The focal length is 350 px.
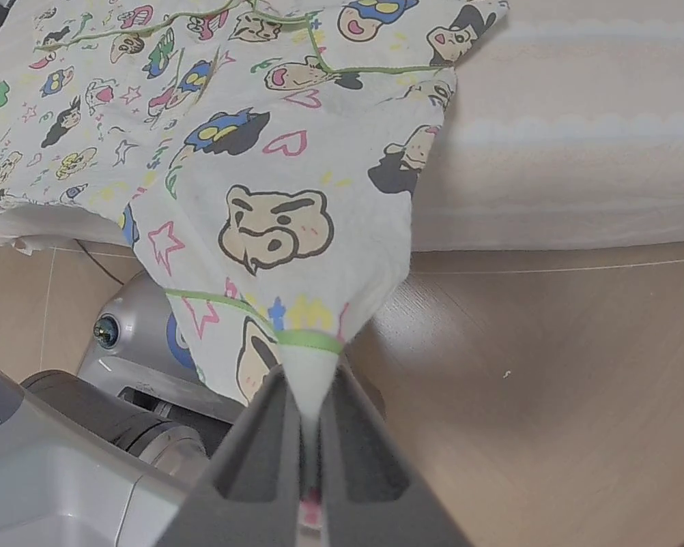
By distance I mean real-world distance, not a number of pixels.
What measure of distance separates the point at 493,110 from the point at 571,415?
0.575 m

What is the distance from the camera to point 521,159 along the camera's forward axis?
0.688 ft

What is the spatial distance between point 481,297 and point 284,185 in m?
0.557

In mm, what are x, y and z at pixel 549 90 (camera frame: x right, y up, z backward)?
(142, 112, -196)

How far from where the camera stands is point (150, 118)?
21.5 cm

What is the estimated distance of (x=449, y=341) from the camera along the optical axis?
0.614 metres

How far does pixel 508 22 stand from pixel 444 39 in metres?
0.065

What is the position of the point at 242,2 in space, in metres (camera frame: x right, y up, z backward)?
(-0.084, 0.233, -0.240)

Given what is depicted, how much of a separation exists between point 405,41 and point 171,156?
161 millimetres

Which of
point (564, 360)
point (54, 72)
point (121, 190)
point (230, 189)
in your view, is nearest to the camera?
point (230, 189)

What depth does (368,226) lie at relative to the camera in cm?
10.9

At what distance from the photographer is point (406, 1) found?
189 millimetres

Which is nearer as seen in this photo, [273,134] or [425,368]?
[273,134]

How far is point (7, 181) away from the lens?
0.229 meters

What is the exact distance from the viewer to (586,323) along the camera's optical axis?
0.562 metres

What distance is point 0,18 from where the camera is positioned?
1.063 m

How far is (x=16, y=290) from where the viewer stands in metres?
0.878

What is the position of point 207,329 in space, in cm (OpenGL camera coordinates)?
(-4.8, -2.2, -12.6)

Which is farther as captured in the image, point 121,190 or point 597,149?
point 597,149

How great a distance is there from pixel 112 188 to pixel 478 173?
0.223 metres

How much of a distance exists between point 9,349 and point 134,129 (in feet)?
3.870

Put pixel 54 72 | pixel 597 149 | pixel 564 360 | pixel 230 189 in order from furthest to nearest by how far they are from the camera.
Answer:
pixel 564 360, pixel 54 72, pixel 597 149, pixel 230 189

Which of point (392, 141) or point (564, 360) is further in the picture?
point (564, 360)
